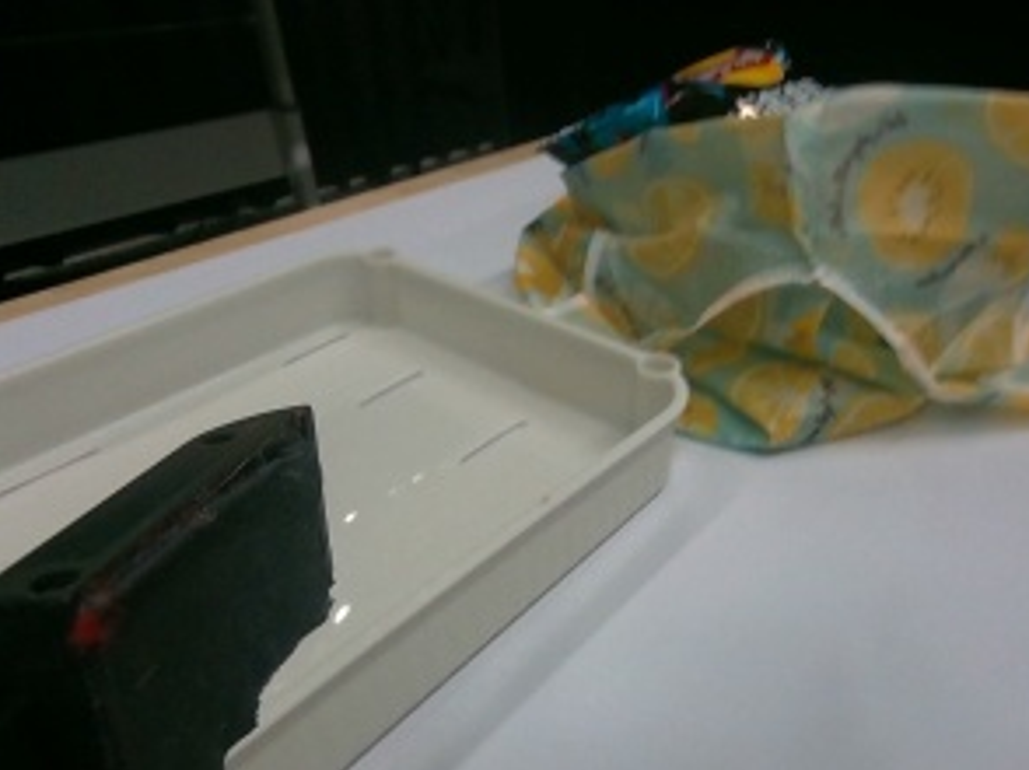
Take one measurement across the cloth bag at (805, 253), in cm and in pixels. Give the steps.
True size: about 12.7 cm
Edge pixels: (787, 117), (830, 439)
Apparent size = sqrt((830 - 787)^2 + (439 - 117)^2) = 325 px
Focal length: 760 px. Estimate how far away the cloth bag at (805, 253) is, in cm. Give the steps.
Depth = focal length * true size / apparent size = 760 * 12.7 / 325 = 29.7 cm
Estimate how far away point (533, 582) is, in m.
0.24
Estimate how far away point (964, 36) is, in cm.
66.2
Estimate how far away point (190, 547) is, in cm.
6.9
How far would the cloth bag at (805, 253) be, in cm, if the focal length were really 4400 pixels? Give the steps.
Depth = focal length * true size / apparent size = 4400 * 12.7 / 325 = 171.9 cm
